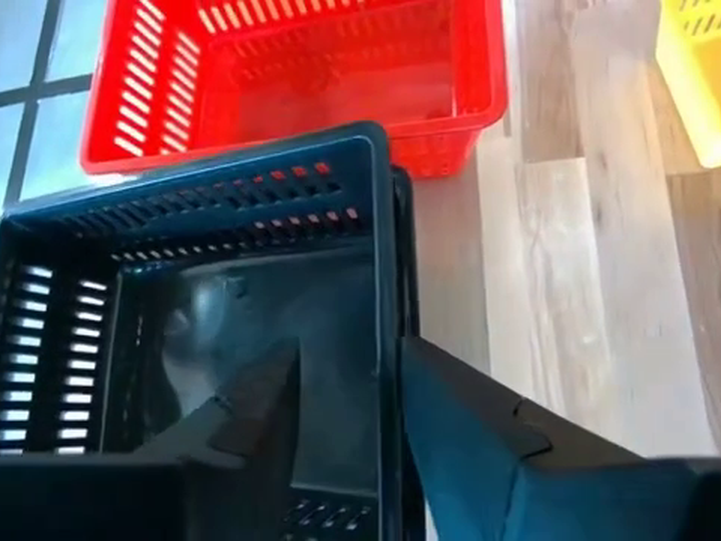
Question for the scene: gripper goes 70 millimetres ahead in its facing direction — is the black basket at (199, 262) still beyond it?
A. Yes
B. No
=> A
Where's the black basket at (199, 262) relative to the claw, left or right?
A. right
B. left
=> B
